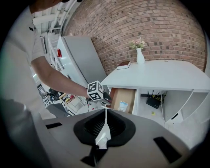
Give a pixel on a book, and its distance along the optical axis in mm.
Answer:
[123,65], 631 mm

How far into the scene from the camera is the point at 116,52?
807 mm

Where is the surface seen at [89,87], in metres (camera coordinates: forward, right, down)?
(0.263, -0.087, 0.022)

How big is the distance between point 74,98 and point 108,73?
119.3cm

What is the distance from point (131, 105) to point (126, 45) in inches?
34.09

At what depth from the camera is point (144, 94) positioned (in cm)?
90.9

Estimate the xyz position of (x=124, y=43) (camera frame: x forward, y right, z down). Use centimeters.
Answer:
(64.4, 30.3, -64.4)

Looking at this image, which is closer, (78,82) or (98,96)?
(98,96)

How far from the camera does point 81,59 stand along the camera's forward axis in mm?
697

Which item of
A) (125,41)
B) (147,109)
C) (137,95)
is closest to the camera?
(137,95)

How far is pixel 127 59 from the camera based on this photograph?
782 millimetres

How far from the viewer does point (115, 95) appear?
2.129ft

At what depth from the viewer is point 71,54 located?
0.557m

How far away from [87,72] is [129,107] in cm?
77.3

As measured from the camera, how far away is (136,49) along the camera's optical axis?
1.637ft

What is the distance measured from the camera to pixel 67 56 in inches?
21.98

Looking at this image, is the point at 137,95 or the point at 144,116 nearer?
the point at 137,95

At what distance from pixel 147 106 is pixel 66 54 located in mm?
1635

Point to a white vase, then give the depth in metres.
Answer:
(140, 55), 0.516 metres
